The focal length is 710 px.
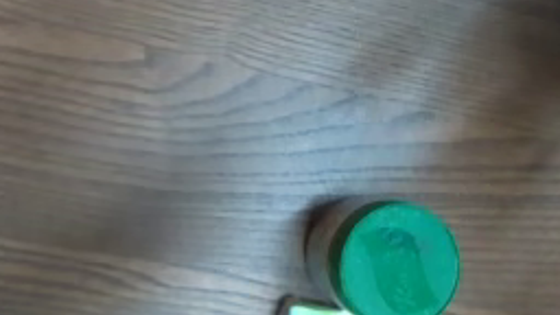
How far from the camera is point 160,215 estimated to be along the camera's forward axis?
17.12 inches

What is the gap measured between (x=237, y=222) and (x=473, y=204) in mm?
156

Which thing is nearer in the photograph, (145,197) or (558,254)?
(145,197)

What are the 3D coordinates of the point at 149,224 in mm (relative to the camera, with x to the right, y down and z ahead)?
(-75, 38, 433)

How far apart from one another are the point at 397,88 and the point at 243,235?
135 millimetres

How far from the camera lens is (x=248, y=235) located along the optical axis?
0.44 metres

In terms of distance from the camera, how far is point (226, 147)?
0.44 m

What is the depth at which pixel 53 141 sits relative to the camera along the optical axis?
42.6 centimetres

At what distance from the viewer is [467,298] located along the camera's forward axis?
0.46 metres

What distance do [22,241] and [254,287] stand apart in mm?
134

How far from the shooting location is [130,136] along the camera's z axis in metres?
0.43

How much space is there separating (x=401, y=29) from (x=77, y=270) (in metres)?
0.25

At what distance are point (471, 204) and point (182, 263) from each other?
189 mm

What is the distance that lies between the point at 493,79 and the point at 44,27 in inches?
11.28

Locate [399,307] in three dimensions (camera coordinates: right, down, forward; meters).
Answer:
(0.062, 0.076, 0.367)

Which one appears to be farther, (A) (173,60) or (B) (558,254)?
(B) (558,254)

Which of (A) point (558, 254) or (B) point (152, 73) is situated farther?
(A) point (558, 254)

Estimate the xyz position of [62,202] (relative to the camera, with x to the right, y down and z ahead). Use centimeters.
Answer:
(-12.3, 2.5, 42.6)

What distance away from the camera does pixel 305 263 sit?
44.7cm

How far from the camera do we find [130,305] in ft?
1.41

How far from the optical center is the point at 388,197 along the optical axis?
17.99 inches
